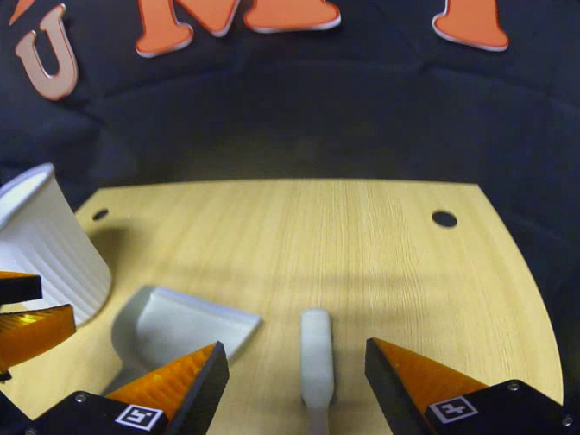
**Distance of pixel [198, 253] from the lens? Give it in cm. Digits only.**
42.8

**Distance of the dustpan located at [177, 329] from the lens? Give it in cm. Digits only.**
30.0

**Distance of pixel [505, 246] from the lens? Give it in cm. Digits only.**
38.9

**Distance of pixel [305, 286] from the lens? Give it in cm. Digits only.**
36.9

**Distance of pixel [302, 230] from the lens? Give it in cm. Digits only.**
45.0

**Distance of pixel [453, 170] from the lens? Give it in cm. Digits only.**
46.2

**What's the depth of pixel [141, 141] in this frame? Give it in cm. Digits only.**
47.5

